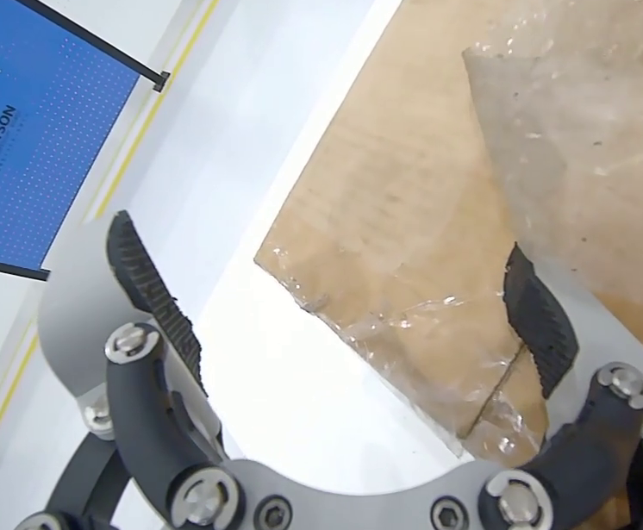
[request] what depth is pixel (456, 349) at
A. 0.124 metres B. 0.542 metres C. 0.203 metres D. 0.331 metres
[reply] A.
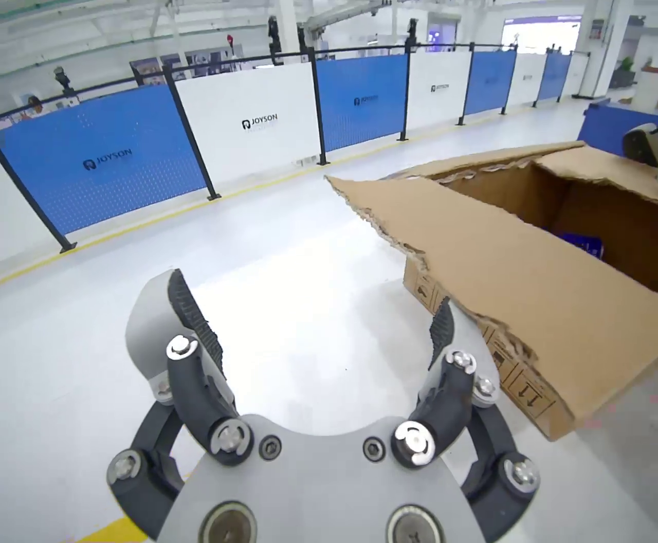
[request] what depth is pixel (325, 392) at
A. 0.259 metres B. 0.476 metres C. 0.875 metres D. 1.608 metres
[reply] A.
